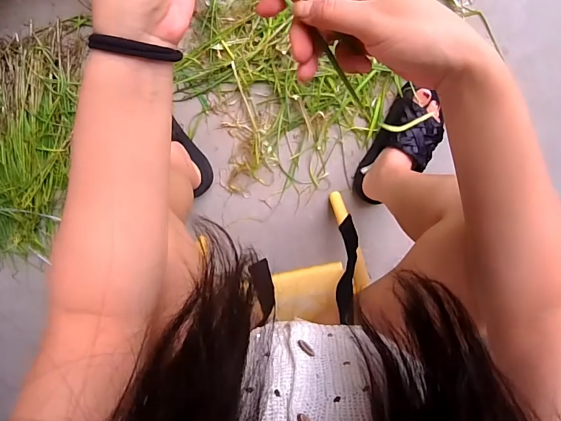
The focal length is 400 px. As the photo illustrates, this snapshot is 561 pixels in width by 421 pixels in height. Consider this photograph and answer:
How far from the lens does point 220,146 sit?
2.480 feet

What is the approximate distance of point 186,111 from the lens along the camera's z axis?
0.73m

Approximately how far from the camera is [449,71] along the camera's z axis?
0.669 feet

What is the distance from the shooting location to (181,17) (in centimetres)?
20.6

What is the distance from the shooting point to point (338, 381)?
0.28 metres

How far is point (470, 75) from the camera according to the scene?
203 mm

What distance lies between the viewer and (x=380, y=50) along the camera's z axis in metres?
0.21

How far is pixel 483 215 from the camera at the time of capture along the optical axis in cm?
24.7
